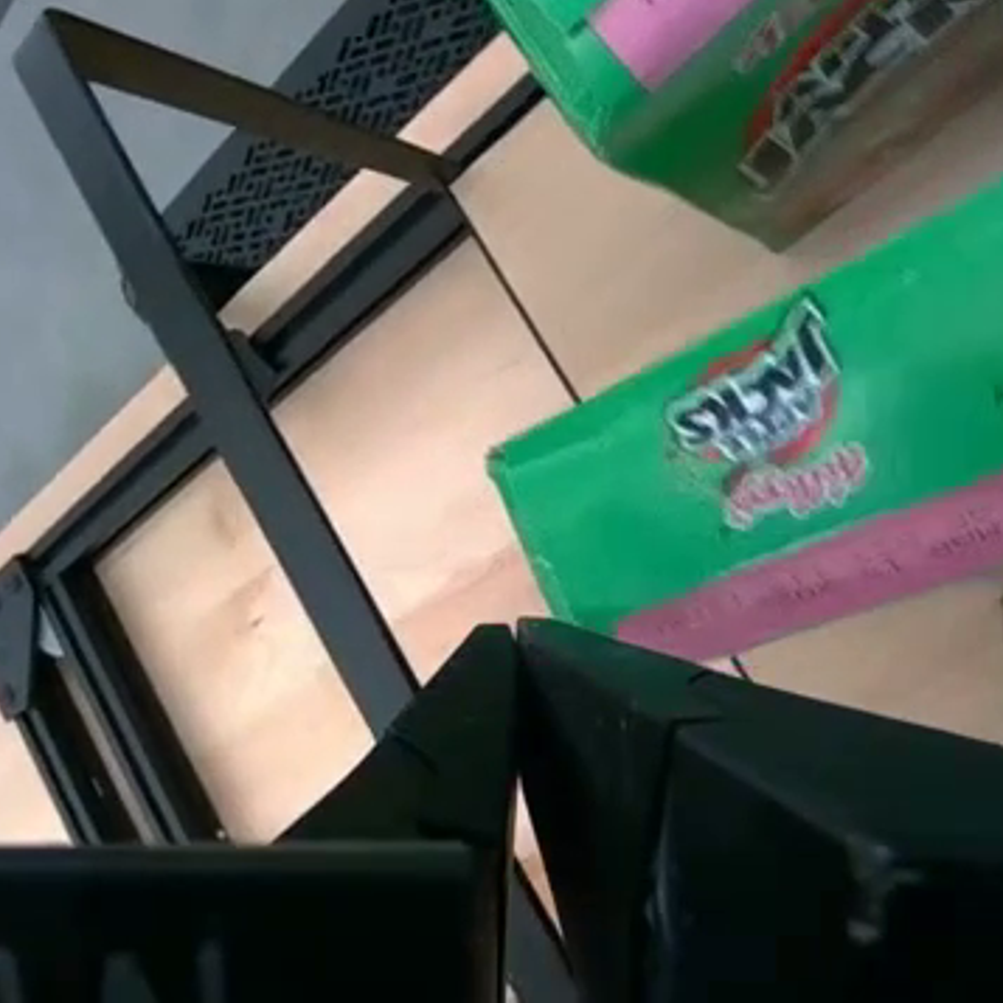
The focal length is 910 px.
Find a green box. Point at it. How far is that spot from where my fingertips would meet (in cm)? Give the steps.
Where the fingertips would meet: at (507, 665), depth: about 11.0 cm
Green box: at (866, 414), depth: about 10.1 cm
Ahead = object depth - fingertip depth = 10.1 - 11.0 = -0.9 cm
Right of the fingertips: about 3.9 cm
Down from the fingertips: about -2.9 cm
Total distance = sqrt(ahead^2 + right^2 + down^2) = sqrt((-0.9)^2 + 3.9^2 + (-2.9)^2) = 4.9 cm
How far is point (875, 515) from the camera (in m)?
0.10
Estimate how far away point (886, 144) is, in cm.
18.7
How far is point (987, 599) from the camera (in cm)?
20.7
